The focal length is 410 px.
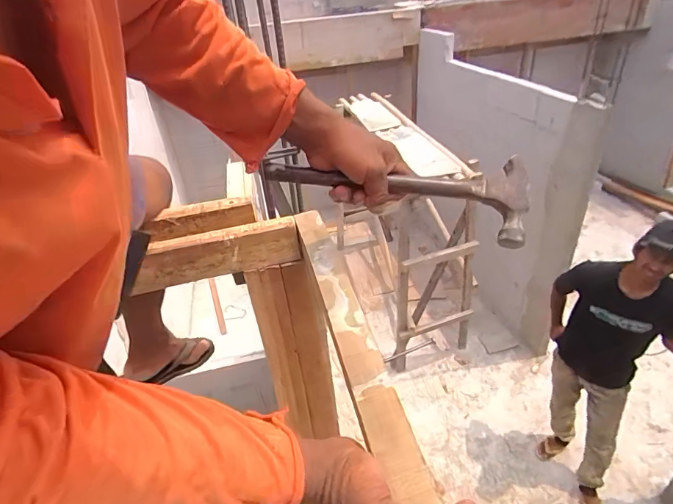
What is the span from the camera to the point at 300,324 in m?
0.670

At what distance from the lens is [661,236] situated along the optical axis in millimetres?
1310

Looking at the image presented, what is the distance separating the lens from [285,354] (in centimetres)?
69.9

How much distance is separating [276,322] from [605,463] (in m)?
2.109

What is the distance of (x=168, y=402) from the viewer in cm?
27.4

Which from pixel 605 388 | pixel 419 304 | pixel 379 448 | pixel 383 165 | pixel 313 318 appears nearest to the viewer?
pixel 379 448

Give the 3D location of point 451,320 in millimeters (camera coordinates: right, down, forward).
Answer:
(796, 475, 2830)

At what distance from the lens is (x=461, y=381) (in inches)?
106.90

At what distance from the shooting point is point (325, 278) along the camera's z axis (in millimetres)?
474

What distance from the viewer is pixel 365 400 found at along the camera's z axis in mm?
333

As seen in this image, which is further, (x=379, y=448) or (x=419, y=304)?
(x=419, y=304)

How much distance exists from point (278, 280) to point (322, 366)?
20.8 cm

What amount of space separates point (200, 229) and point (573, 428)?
236.6 cm

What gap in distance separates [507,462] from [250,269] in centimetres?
229.9

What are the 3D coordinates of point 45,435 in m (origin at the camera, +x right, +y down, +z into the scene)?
(-0.156, 0.098, 0.219)

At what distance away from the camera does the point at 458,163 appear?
2.167m

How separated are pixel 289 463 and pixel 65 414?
0.141 m

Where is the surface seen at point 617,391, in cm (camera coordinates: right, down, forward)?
(127.8, 63.3, 185.9)

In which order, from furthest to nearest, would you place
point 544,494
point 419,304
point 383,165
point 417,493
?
point 419,304 > point 544,494 > point 383,165 > point 417,493

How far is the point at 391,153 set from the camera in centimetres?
44.1

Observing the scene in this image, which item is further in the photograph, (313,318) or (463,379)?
(463,379)

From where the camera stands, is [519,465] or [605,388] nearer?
[605,388]
